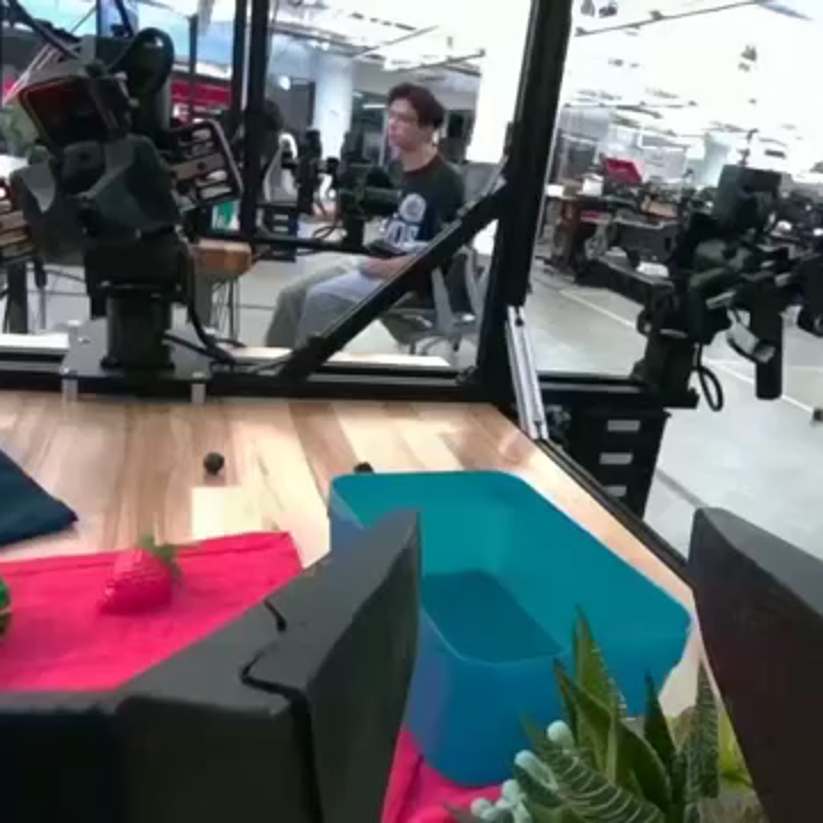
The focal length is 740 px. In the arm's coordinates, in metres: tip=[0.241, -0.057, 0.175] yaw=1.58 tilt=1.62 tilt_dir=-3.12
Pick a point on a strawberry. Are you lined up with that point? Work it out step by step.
Strawberry: at (145, 570)
Spot straight below the gripper: below the picture
Gap right in the picture ≈ -0.179 m
Gap up in the picture ≈ 0.252 m
Picture right, in the arm's axes = (cos(yaw), sin(yaw)) = (cos(1.58), sin(1.58)) = (-0.009, 1.000)
Picture up, in the arm's axes = (-sin(yaw), cos(yaw)) = (-1.000, -0.009)
Move = gap right * picture right + gap up * picture up = -0.179 * (-0.009, 1.000) + 0.252 * (-1.000, -0.009) = (-0.250, -0.181) m
Goal = tip + move = (0.241, -0.057) + (-0.250, -0.181) = (-0.009, -0.238) m
Length of the move = sqrt((-0.250)^2 + (-0.181)^2) = 0.309 m
Lined up (within 0.02 m)? 0.309 >= 0.02, so no
